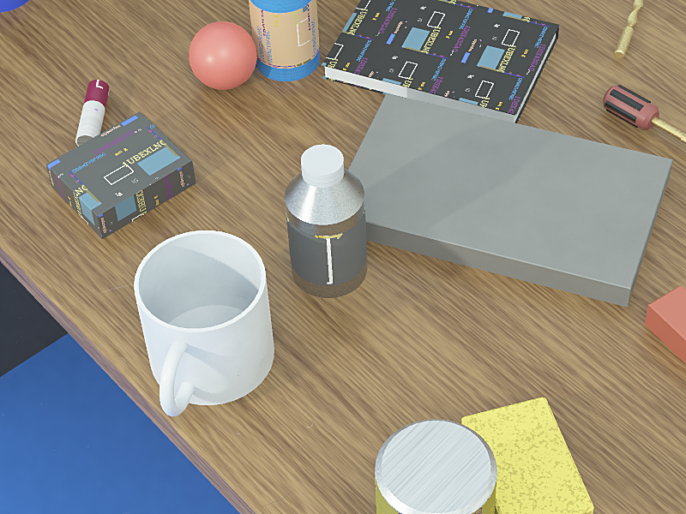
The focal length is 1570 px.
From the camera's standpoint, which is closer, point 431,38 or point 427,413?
point 427,413

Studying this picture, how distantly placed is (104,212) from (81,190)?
3.0 cm

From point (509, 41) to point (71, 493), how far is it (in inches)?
37.76

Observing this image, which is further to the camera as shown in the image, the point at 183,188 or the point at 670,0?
the point at 670,0

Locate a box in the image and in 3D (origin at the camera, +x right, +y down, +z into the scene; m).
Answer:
(509, 198), at (0.128, -0.045, 1.205)

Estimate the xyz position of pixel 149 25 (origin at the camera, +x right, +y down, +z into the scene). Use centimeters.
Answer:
(-17.0, -20.4, 138.4)

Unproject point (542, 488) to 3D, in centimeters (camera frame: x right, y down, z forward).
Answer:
(13.0, 15.1, 102.7)

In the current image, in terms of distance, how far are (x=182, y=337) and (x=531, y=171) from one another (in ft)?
1.07

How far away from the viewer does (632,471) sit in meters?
1.07

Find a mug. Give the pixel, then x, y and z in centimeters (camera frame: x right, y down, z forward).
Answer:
(204, 298), at (-10.3, 3.1, 116.5)

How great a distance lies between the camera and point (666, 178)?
121.3 cm

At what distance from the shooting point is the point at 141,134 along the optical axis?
1256mm

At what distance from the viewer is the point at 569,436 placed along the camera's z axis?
1.09 m

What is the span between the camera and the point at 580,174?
121.9cm

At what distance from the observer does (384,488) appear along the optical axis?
0.94m

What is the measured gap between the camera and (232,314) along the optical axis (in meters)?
1.17

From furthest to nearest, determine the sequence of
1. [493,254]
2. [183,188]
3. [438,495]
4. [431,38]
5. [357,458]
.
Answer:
[431,38], [183,188], [493,254], [357,458], [438,495]

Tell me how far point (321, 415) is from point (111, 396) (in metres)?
1.03

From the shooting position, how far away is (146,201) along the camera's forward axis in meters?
1.23
